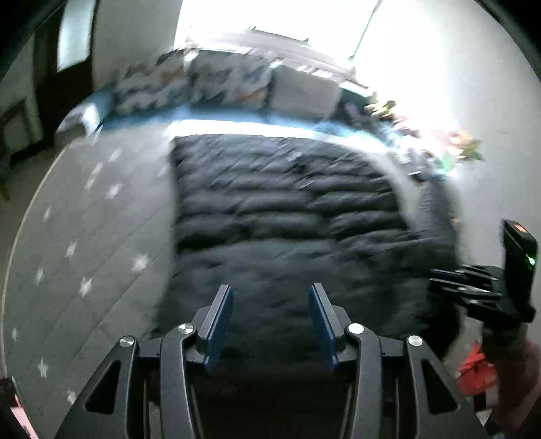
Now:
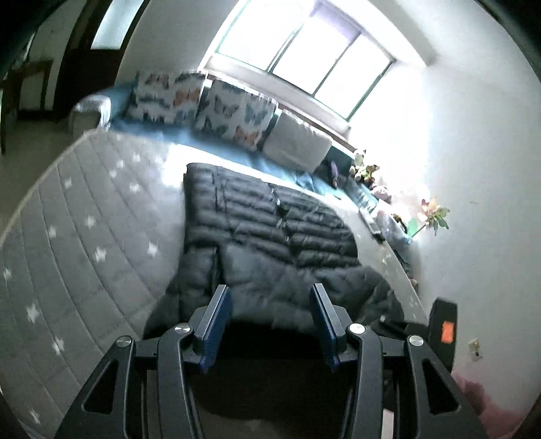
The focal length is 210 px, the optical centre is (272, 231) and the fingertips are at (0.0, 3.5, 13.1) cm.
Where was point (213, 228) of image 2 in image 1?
[207, 215]
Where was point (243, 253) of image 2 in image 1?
[247, 244]
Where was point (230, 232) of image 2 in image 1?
[232, 215]
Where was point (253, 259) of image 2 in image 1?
[259, 250]
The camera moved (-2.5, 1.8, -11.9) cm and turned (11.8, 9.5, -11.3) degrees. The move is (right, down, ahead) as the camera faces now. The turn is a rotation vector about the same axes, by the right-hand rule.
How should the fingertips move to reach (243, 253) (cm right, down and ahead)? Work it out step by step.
Same point in image 1: (247, 244)
Lens distortion: small
Corrected for the turn = (247, 244) rotated by (-11.8, -9.5, 11.3) degrees = (203, 281)
Disparity in x = 203 - 243 = -40 px
Pixels from centre = 203 - 272 = -69 px
Depth = (focal length × move right - pixels from centre × move ahead) / disparity = (210 × (-2.5) - (-69) × (-11.9)) / (-40) = (-525 - 821.1) / (-40) = -1346.1 / (-40) = 33.7 cm
Right of the camera = (x - centre x) × depth / focal length = (243 - 272) × 33.7 / 210 = -4.7 cm
Down from the camera = (y - centre y) × depth / focal length = (253 - 231) × 33.7 / 210 = 3.5 cm
From the fingertips = (right, down, depth) - fingertips = (-4.7, 3.5, 33.7) - (0.0, 3.5, 13.1) = (-4.7, 0.0, 20.6) cm
Between the fingers? no
